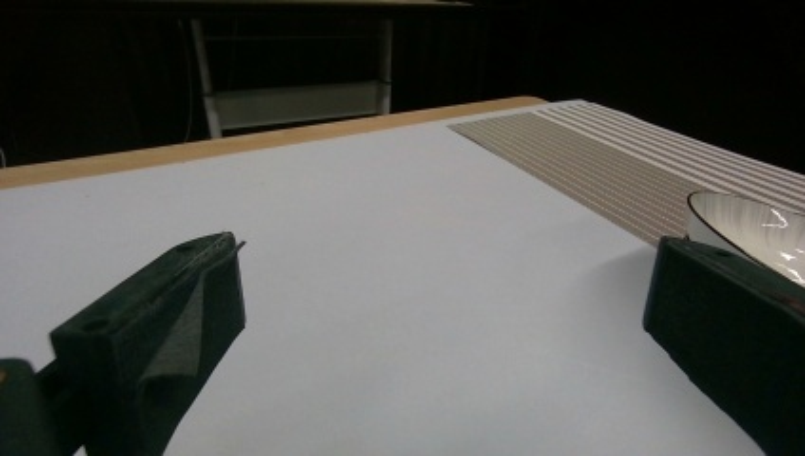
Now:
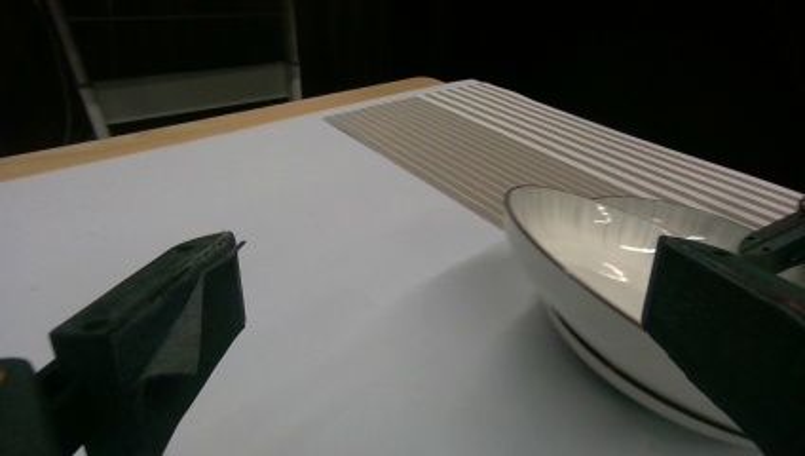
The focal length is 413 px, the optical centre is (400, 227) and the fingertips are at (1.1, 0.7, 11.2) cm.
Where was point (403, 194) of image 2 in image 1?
[532, 197]
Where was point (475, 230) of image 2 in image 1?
[611, 239]
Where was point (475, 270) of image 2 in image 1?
[608, 279]
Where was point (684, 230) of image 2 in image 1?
out of view
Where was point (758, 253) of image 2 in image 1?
out of view
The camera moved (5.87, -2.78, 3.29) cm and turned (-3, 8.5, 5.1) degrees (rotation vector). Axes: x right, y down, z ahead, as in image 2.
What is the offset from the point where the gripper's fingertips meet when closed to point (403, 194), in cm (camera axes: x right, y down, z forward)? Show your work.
In image 1: (532, 197)
Lens distortion: small
Without the rotation = (532, 197) rotated by (3, -8.5, -5.1) degrees = (464, 168)
Disparity in x = 464 - 403 = 61 px
Pixels from centre = 464 - 400 = 64 px
Depth = (focal length * move right - pixels from centre * move ahead) / disparity = (413 * 5.87 - 64 * 3.29) / 61 = (2424.31 - 210.56) / 61 = 2213.75 / 61 = 36.3 cm
Right of the camera = (x - centre x) * depth / focal length = (403 - 400) * 36.3 / 413 = 0.3 cm
Down from the camera = (y - centre y) * depth / focal length = (194 - 227) * 36.3 / 413 = -2.9 cm
From the fingertips = (right, down, depth) - fingertips = (0.3, -2.9, 36.3) - (1.1, 0.7, 11.2) = (-0.8, -3.6, 25.1) cm
Would the fingertips close on that exact spot? no
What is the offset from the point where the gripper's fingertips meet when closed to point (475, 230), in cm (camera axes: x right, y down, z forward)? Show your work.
In image 1: (611, 239)
Lens distortion: small
Without the rotation = (611, 239) rotated by (3, -8.5, -5.1) degrees = (538, 202)
Disparity in x = 538 - 475 = 63 px
Pixels from centre = 538 - 400 = 138 px
Depth = (focal length * move right - pixels from centre * move ahead) / disparity = (413 * 5.87 - 138 * 3.29) / 63 = (2424.31 - 454.02) / 63 = 1970.29 / 63 = 31.3 cm
Right of the camera = (x - centre x) * depth / focal length = (475 - 400) * 31.3 / 413 = 5.7 cm
Down from the camera = (y - centre y) * depth / focal length = (230 - 227) * 31.3 / 413 = 0.2 cm
From the fingertips = (right, down, depth) - fingertips = (5.7, 0.2, 31.3) - (1.1, 0.7, 11.2) = (4.6, -0.5, 20.1) cm
Would the fingertips close on that exact spot? no
